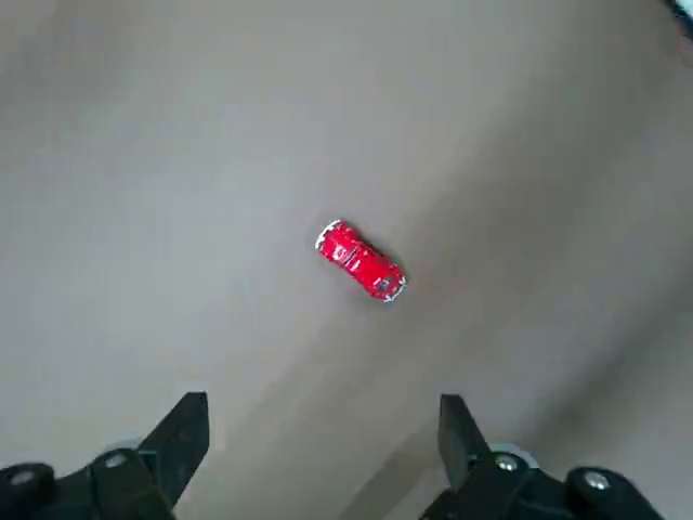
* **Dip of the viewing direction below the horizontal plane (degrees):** 81°
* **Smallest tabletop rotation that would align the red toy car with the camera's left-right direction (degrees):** 38°
